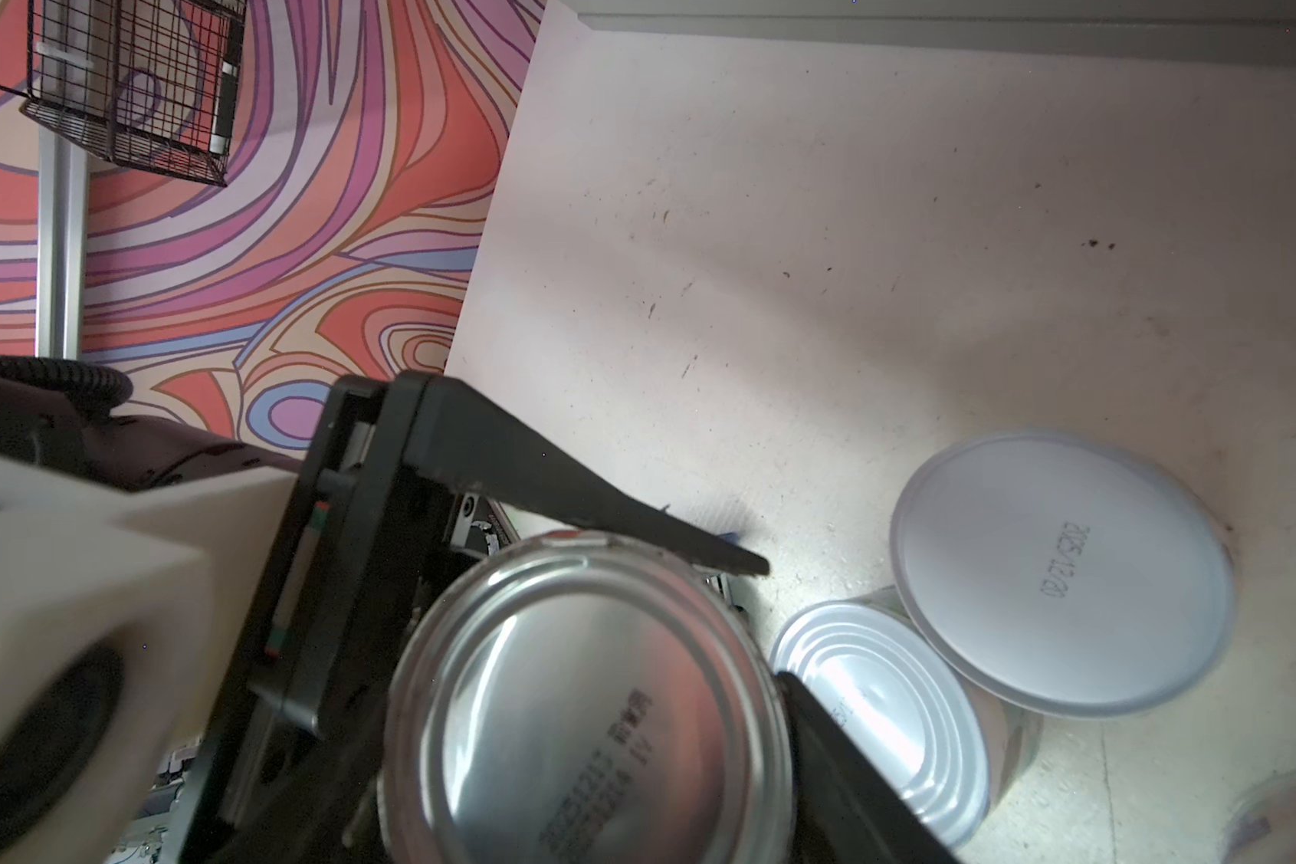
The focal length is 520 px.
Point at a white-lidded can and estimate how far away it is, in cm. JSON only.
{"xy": [1062, 569], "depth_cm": 14.4}
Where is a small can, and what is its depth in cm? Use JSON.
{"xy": [940, 736], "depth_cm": 16.1}
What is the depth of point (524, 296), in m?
0.523
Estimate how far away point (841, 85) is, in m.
0.273
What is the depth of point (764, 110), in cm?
31.2
